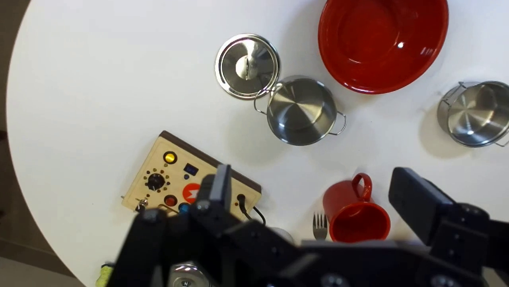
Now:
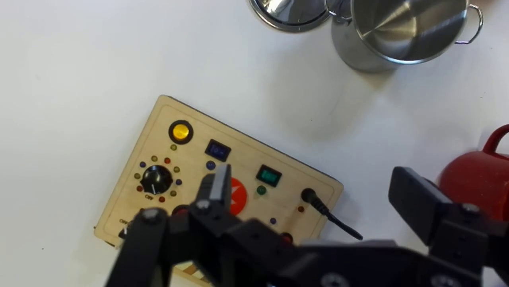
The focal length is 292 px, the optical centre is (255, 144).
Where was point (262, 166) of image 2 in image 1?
hidden
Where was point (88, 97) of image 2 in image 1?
[114, 125]
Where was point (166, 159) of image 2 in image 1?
[161, 171]
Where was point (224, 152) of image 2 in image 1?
[194, 170]
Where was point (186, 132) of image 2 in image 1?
[173, 158]
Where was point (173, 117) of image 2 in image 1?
[166, 149]
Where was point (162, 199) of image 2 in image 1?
[159, 191]
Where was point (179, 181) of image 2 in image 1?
[168, 183]
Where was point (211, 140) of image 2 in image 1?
[187, 163]
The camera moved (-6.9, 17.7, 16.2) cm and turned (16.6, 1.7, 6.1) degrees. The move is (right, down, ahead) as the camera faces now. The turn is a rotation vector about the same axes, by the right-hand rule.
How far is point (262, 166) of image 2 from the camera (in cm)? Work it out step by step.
In image 1: hidden, so can't triangulate
Depth ≈ 27.3 cm
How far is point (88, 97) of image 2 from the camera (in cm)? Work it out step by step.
In image 1: (114, 125)
Lens distortion: small
Without the rotation = (114, 125) rotated by (-16.6, -1.7, -6.1) degrees = (102, 228)
Shift in y = 228 - 97 = 131 px
Pixels from centre = 228 - 144 = 84 px
Depth = (focal length · move down - pixels from centre · move ahead) / shift = (292 · 17.7 - 84 · 16.2) / 131 = (5168.4 - 1360.8) / 131 = 3807.6 / 131 = 29.1 cm
